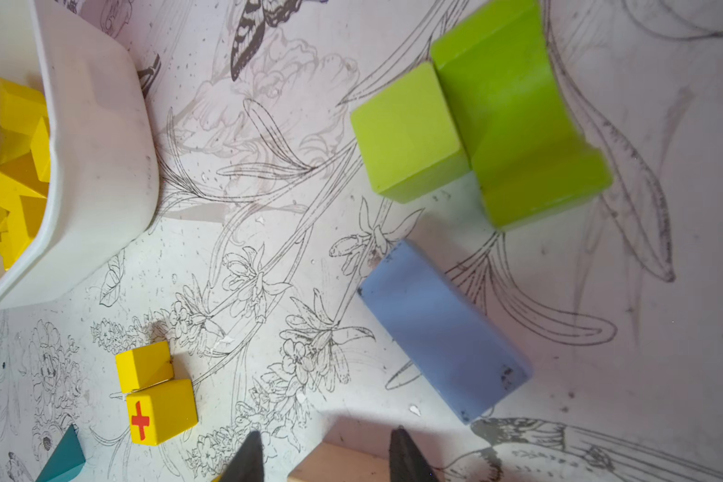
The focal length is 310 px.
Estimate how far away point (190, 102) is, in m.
0.202
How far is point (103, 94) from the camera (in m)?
0.187
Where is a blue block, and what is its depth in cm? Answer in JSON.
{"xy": [467, 359], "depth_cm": 10.8}
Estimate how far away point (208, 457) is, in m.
0.207
